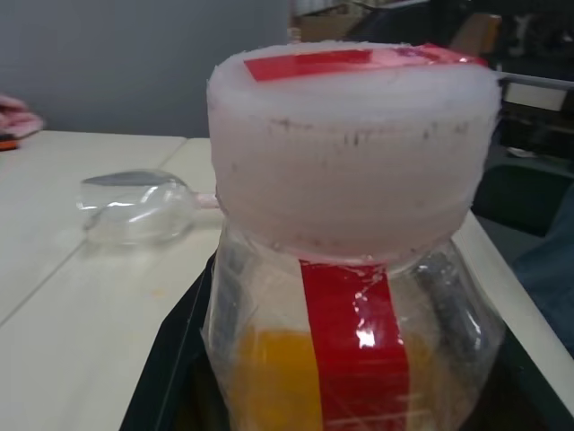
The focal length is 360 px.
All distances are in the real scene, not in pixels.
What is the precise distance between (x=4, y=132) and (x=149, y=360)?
71.6 cm

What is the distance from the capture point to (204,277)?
72 millimetres

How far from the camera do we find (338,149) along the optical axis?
0.070m

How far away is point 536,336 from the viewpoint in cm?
25.3

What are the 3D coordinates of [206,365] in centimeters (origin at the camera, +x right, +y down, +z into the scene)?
(-1.4, 2.6, 6.2)

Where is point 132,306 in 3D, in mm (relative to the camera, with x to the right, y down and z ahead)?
(-121, 69, 276)

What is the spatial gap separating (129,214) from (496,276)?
0.339m

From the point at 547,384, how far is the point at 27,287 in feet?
1.140

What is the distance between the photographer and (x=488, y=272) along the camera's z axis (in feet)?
1.020

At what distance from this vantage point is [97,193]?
0.340 metres

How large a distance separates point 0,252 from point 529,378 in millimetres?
407

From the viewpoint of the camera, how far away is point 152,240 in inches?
13.65

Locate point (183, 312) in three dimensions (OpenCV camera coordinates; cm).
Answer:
(-2.0, 1.8, 6.9)

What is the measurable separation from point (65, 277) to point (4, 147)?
0.388 meters

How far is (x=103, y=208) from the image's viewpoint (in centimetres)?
33.6

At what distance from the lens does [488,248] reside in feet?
1.113

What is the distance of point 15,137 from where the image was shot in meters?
0.588

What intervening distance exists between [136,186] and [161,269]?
0.088 meters
